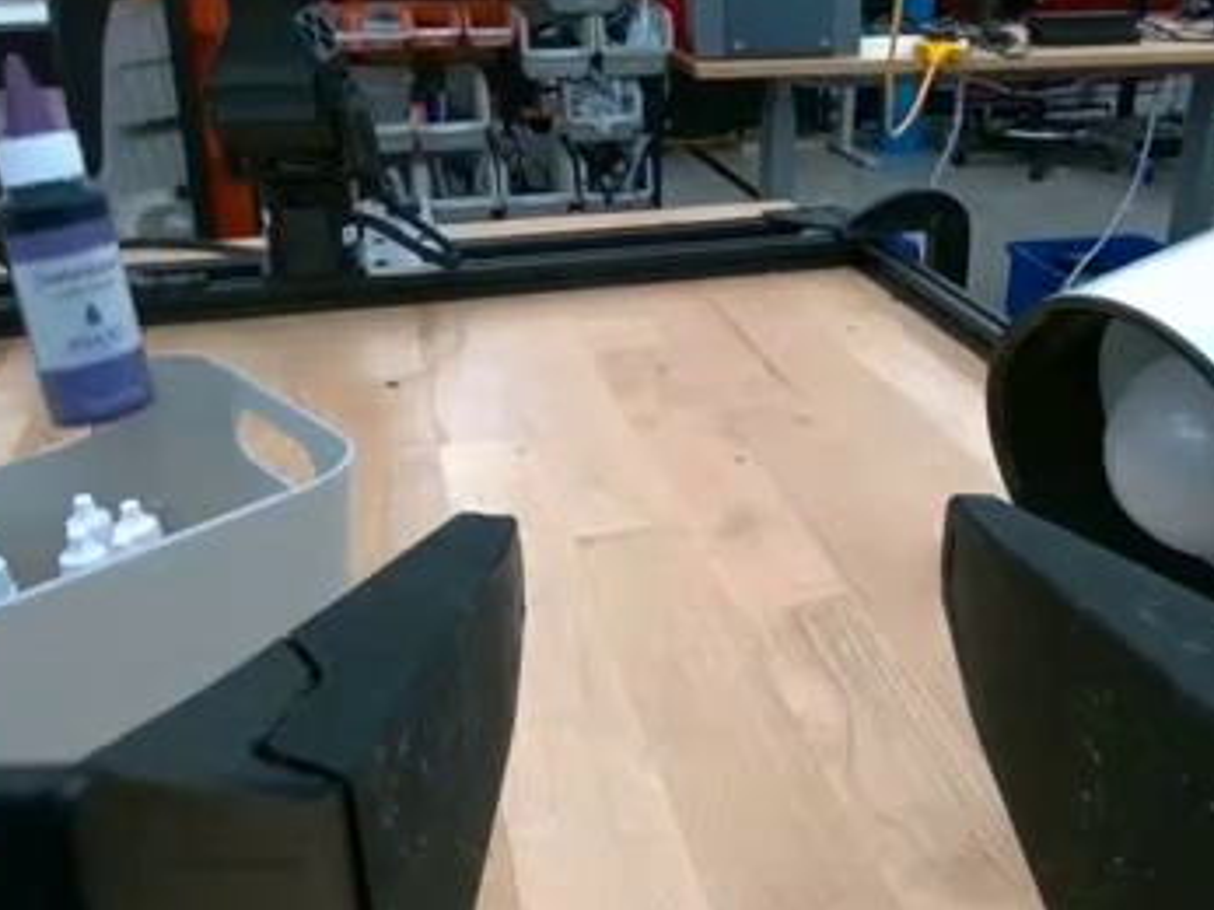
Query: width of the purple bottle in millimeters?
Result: 33
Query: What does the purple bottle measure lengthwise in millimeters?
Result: 119
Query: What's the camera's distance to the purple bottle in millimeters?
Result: 361
